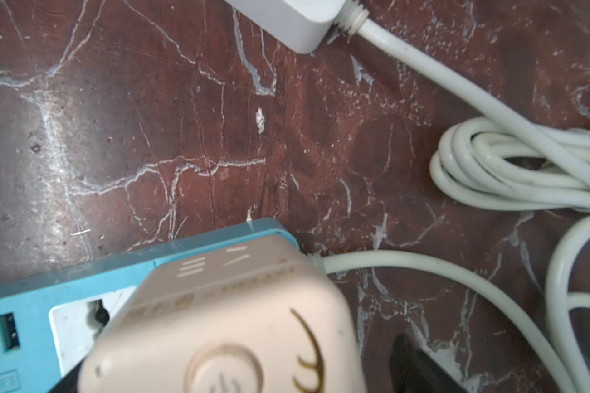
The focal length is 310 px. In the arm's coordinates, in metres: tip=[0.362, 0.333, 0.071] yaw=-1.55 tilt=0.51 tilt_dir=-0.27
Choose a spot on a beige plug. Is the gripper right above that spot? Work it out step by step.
Beige plug: at (221, 365)
Going straight down, the gripper lands at: (256, 351)
Error right in the picture ≈ -0.013 m
Error up in the picture ≈ 0.016 m, after correcting for the viewing angle (in raw pixels, the point is below the landing spot)
Picture right, in the arm's axes = (cos(yaw), sin(yaw)) = (cos(-1.55), sin(-1.55)) = (0.021, -1.000)
Picture up, in the arm's axes = (-sin(yaw), cos(yaw)) = (1.000, 0.021)
Move = error right * picture right + error up * picture up = -0.013 * (0.021, -1.000) + 0.016 * (1.000, 0.021) = (0.016, 0.013) m
New position = tip + move = (0.362, 0.333) + (0.016, 0.013) = (0.378, 0.346) m
Distance to move = sqrt(0.016^2 + 0.013^2) = 0.021 m
Lined up (within 0.02 m)? 0.021 >= 0.02, so no
